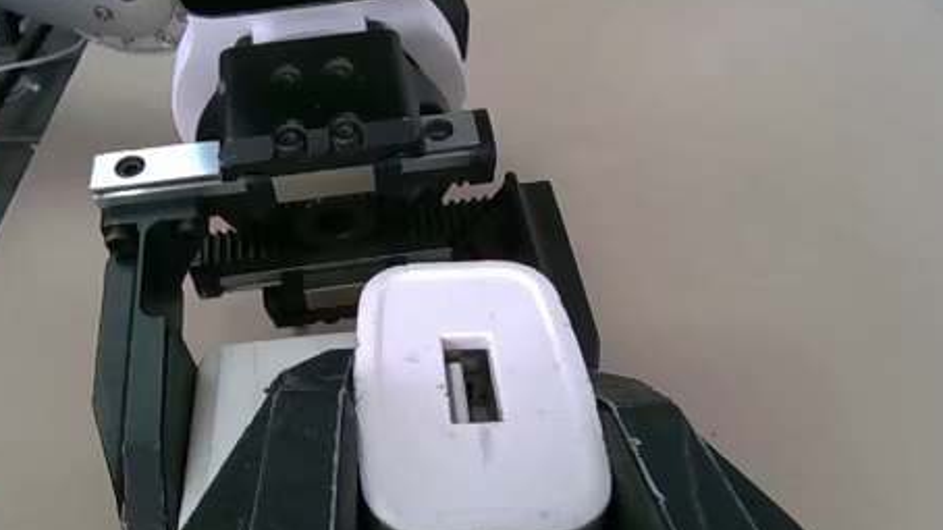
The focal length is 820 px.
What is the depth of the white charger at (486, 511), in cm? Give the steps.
True size ≈ 2.1 cm
Opposite edges: (367, 517), (606, 506)
Size in pixels = √((606 − 367)² + (517 − 506)²) = 239 px
Distance = focal length × true size ÷ size in pixels = 820 × 2.1 ÷ 239 = 7.2 cm
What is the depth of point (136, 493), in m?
0.120
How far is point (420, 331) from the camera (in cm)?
8.5
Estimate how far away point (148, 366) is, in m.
0.132
